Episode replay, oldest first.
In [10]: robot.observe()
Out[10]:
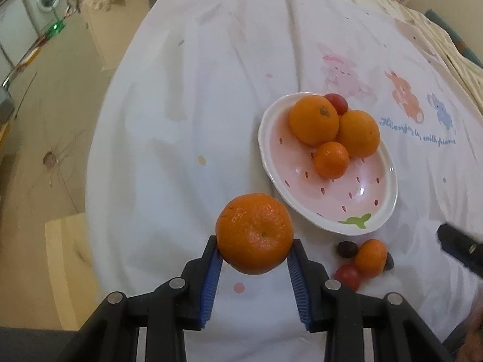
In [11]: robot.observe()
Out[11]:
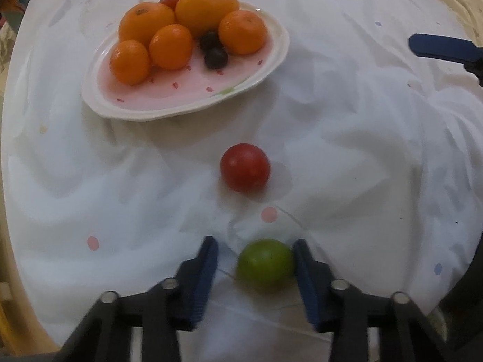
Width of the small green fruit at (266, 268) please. Approximately 3.1 cm
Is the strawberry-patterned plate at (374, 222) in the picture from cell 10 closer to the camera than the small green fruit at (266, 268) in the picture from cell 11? No
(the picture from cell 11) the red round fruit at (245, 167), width Approximately 3.0 cm
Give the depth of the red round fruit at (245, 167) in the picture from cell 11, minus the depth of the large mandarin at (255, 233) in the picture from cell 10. 2.3 cm
